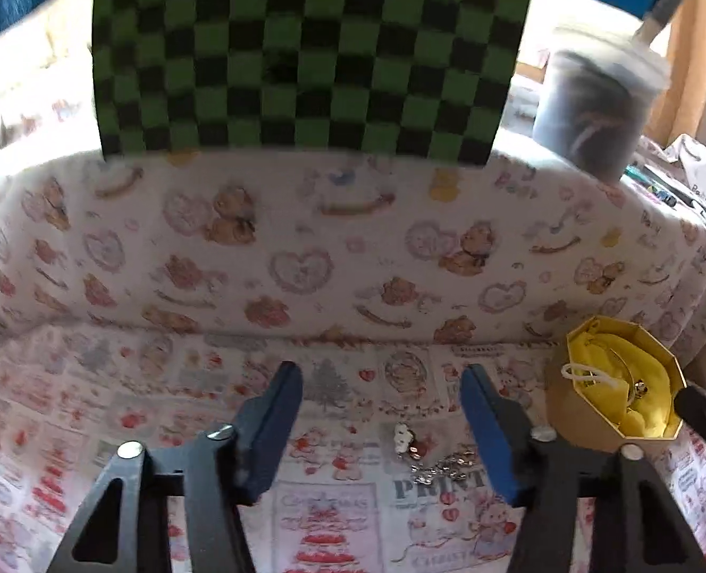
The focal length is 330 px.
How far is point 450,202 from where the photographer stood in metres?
0.157

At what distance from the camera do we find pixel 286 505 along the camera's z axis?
13.7 centimetres

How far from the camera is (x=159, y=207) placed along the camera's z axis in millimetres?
149

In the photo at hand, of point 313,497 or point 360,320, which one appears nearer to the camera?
point 313,497

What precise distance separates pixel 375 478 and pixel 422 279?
11.9cm

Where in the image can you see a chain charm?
(426, 470)

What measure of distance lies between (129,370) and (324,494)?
152mm

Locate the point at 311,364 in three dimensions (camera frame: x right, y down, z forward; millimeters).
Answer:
(-27, 51, 209)

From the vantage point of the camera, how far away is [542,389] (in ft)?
0.678

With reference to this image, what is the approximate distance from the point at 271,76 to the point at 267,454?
12.0 centimetres

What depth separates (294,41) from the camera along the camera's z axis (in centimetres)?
8.7

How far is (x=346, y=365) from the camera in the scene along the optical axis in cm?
21.1

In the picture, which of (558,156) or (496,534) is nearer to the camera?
(496,534)

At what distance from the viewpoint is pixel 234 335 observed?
0.714ft

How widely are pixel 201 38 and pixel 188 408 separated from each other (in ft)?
0.616

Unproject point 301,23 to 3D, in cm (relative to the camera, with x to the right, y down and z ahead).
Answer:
(-2.0, -8.8, 8.3)

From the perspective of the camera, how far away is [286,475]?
0.494ft

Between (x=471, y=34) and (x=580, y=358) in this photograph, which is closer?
(x=471, y=34)
